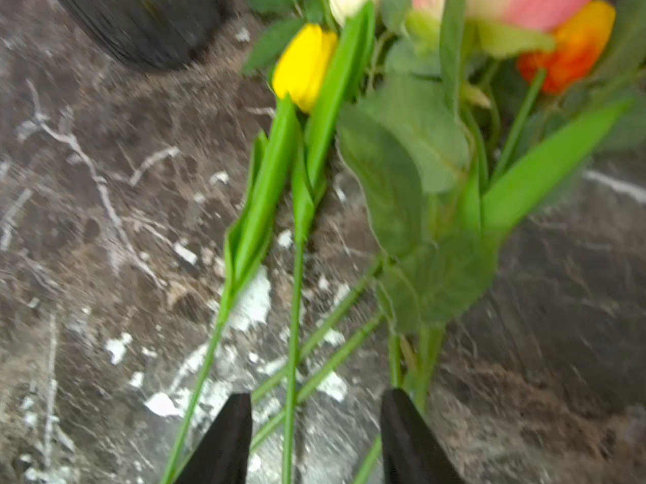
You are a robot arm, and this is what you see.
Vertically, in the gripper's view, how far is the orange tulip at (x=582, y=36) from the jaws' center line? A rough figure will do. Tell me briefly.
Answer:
9 cm up in the tool frame.
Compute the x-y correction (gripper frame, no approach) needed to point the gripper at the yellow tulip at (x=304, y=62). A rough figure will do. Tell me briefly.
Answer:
Roughly 0 cm left and 8 cm up.
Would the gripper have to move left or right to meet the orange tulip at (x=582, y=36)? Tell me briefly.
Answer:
Right.
